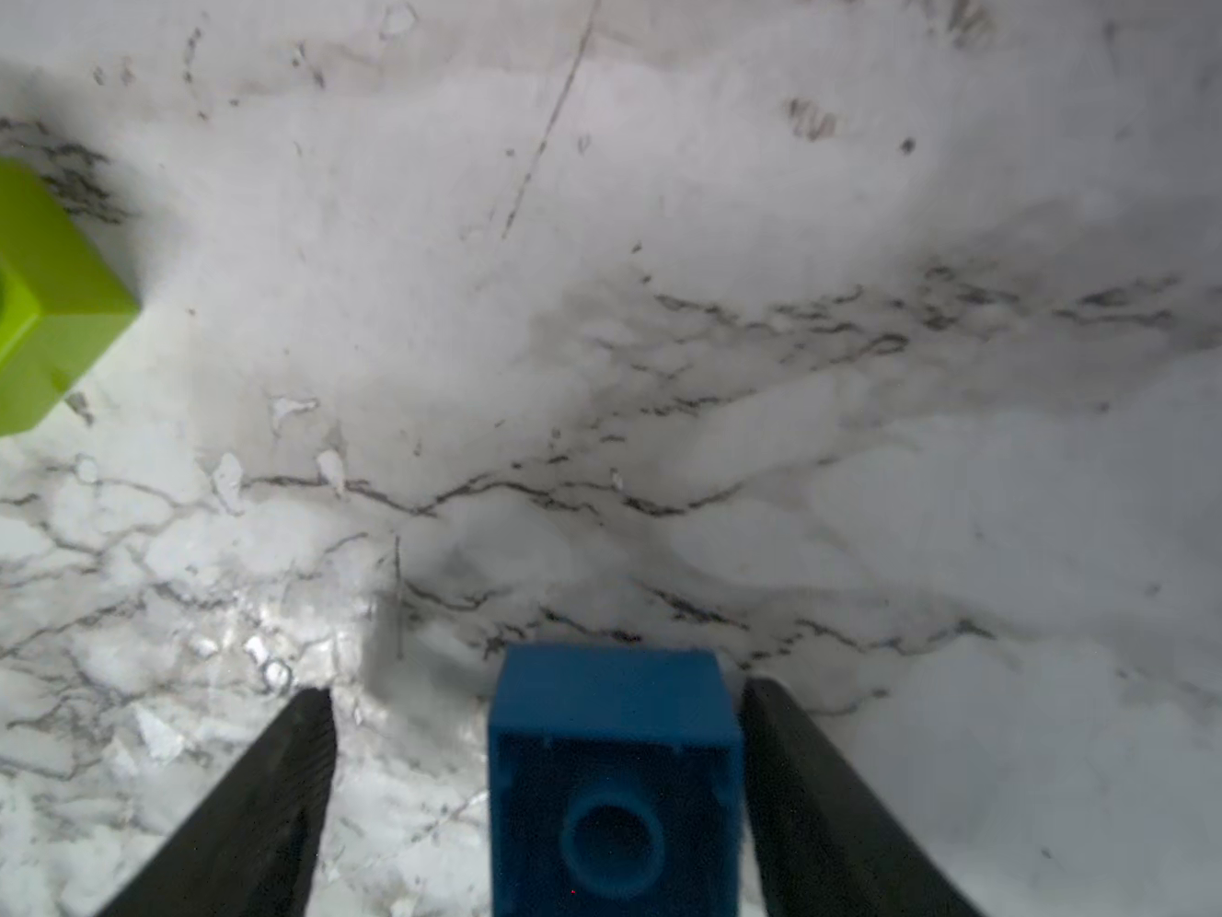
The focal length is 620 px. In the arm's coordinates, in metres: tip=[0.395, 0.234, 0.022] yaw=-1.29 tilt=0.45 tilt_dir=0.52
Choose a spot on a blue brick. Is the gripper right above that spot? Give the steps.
Blue brick: pixel (612, 789)
Going straight down, the gripper lands at: (535, 729)
Offset right in the picture ≈ 0.011 m
Offset up in the picture ≈ -0.001 m
Picture right, in the arm's axes = (cos(yaw), sin(yaw)) = (cos(-1.29), sin(-1.29)) = (0.277, -0.961)
Picture up, in the arm's axes = (-sin(yaw), cos(yaw)) = (0.961, 0.277)
Move = offset right × picture right + offset up × picture up = 0.011 × (0.277, -0.961) + (-0.001) × (0.961, 0.277) = (0.002, -0.011) m
New position = tip + move = (0.395, 0.234) + (0.002, -0.011) = (0.397, 0.223) m
Length of the move = √(0.002² + (-0.011)²) = 0.011 m
Lined up (within 0.02 m)? 0.011 < 0.02, so yes
